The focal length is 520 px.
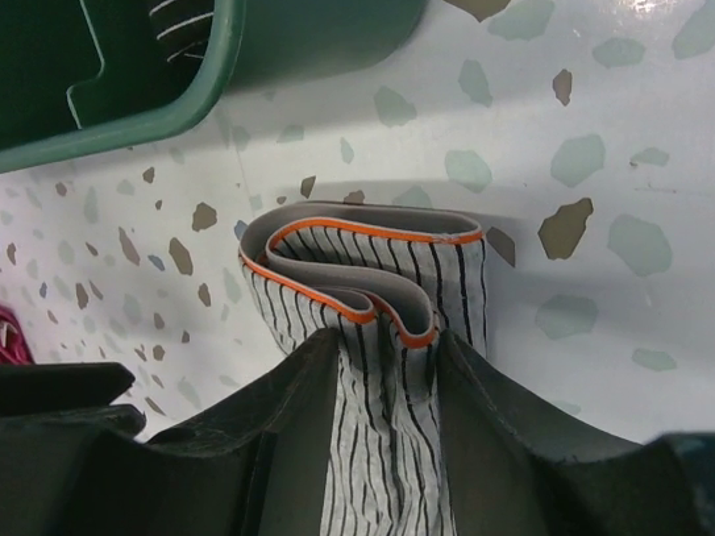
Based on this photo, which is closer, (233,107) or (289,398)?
(289,398)

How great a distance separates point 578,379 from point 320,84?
0.126 meters

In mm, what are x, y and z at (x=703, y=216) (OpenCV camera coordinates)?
(86, -13, 123)

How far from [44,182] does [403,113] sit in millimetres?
231

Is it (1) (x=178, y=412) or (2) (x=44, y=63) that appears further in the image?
(1) (x=178, y=412)

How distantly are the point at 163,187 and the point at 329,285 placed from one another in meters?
0.122

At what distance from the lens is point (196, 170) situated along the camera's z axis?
0.725ft

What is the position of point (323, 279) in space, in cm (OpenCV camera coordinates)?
(-1.0, 0.4, 15.4)

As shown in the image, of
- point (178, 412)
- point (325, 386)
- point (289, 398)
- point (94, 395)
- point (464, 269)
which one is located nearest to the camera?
point (289, 398)

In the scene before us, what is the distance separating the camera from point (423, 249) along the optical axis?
0.477 feet

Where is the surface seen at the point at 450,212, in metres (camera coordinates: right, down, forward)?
(0.029, -0.017, 0.159)

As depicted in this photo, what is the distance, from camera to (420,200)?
0.167m

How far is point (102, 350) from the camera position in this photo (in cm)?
33.1

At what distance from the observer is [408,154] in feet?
0.534

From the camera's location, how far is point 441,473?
0.587 feet

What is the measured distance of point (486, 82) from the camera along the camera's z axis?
5.57 inches

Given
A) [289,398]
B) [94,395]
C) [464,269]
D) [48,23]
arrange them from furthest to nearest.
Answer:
[94,395], [48,23], [464,269], [289,398]

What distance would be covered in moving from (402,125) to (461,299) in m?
0.057

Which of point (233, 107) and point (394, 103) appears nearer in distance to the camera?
point (394, 103)

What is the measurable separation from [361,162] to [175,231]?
0.366 ft

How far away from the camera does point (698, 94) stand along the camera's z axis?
115 mm

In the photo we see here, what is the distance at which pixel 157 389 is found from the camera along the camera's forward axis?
1.019 ft

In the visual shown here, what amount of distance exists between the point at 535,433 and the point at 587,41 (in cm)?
10.0
